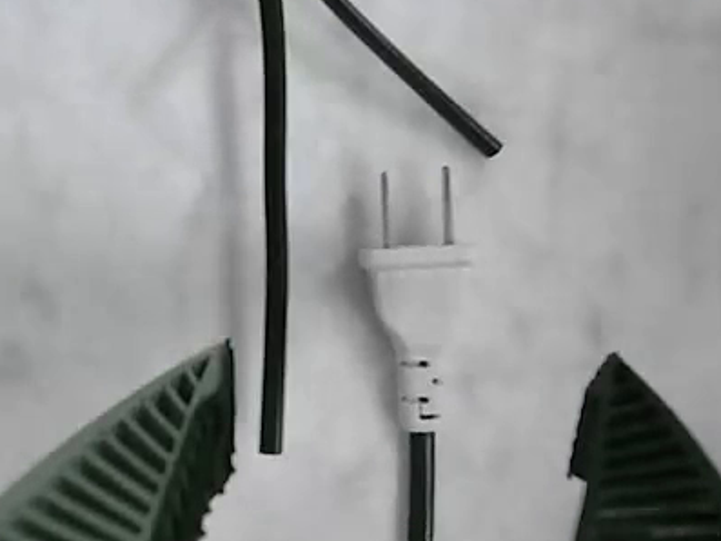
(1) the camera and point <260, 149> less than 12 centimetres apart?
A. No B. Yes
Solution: A.
